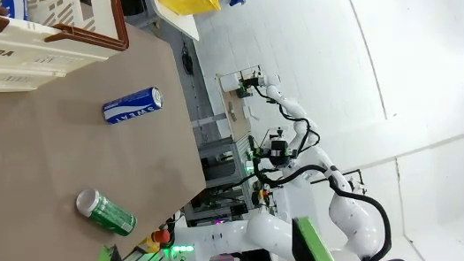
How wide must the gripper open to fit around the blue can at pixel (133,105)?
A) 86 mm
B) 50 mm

B) 50 mm

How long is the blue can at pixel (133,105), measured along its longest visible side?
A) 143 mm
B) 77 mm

A) 143 mm

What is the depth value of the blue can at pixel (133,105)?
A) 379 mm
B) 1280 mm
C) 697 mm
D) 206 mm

C) 697 mm

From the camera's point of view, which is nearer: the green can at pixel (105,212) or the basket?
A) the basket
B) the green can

A) the basket

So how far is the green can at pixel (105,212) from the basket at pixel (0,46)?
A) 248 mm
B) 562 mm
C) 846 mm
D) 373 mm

D) 373 mm

